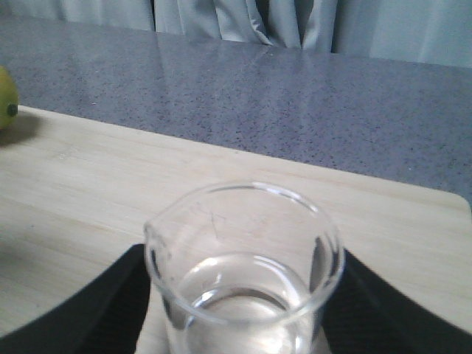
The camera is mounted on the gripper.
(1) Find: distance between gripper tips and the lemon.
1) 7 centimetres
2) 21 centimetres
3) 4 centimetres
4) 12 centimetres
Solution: 2
